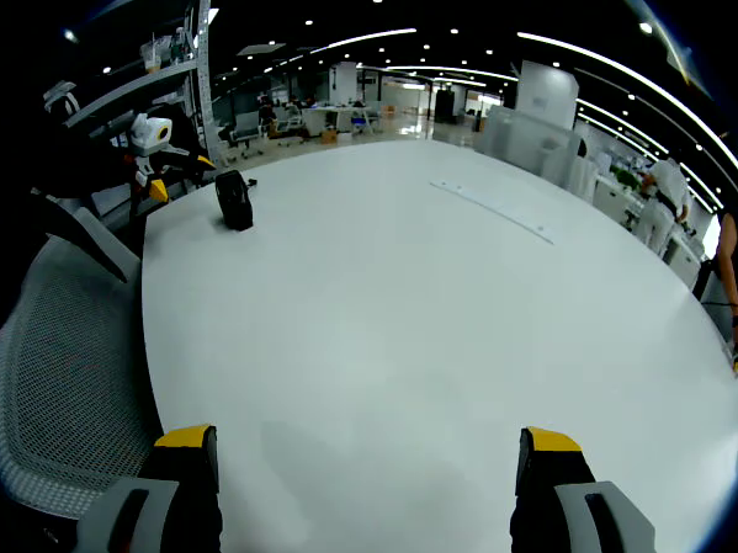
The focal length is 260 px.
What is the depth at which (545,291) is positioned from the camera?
0.919ft

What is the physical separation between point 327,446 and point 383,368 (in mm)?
77

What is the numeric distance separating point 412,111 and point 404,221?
603.1 cm

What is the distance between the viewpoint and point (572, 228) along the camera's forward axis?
43.8 cm

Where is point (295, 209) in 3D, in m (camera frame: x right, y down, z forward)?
(-0.121, -0.111, 0.409)

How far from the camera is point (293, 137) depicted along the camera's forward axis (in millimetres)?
4179

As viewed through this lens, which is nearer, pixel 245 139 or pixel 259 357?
pixel 259 357

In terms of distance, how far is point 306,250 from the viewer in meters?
0.32

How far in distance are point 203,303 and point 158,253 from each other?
0.21 metres

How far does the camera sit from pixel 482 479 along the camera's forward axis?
129mm

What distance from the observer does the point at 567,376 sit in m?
0.19

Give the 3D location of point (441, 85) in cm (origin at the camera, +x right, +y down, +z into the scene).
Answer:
(162.0, -440.1, 461.8)

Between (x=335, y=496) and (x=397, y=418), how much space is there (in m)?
0.07

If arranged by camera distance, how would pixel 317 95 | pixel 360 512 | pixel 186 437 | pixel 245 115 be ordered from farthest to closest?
pixel 317 95, pixel 245 115, pixel 360 512, pixel 186 437

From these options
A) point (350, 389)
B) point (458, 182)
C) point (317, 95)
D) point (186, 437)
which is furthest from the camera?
point (317, 95)

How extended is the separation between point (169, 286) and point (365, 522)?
1.139 feet

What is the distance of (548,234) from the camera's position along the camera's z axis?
39.7 centimetres

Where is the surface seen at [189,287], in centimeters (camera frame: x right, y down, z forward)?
(-22.6, 0.8, 27.3)

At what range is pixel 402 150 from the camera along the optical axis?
2.438 ft

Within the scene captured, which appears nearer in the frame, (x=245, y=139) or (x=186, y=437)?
(x=186, y=437)

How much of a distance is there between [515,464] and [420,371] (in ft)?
0.37

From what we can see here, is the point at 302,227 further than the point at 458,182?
No

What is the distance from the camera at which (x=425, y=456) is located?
147 millimetres
